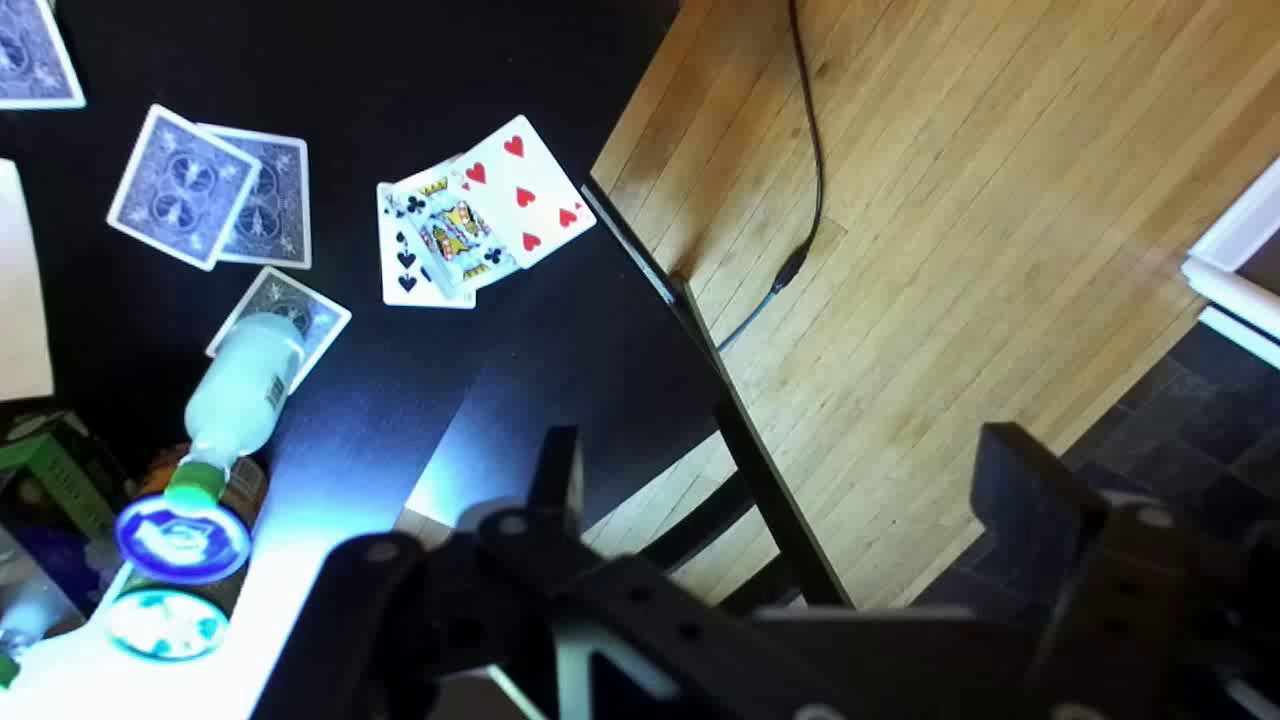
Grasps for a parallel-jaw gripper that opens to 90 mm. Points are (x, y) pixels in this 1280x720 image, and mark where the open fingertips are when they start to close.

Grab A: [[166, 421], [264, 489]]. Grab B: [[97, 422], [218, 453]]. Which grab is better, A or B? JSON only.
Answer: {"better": "A", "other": "finger_hits_object"}

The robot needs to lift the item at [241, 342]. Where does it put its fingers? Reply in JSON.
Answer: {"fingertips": [[137, 445], [272, 480]]}

